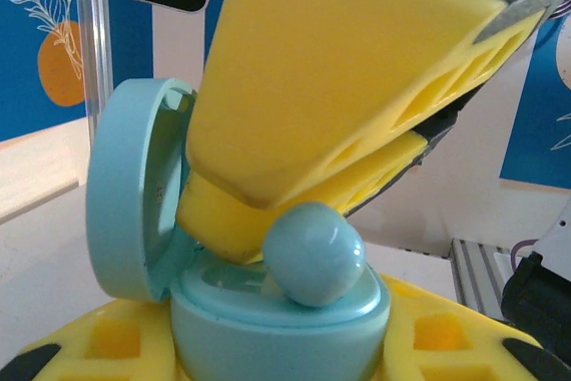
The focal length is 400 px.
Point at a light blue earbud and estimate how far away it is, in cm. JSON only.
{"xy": [312, 251], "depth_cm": 6.1}
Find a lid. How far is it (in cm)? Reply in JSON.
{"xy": [138, 167], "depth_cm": 6.0}
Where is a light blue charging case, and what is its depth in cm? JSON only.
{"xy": [245, 339], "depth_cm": 6.1}
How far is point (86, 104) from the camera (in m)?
0.815
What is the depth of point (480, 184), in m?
0.659
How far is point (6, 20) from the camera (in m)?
0.619
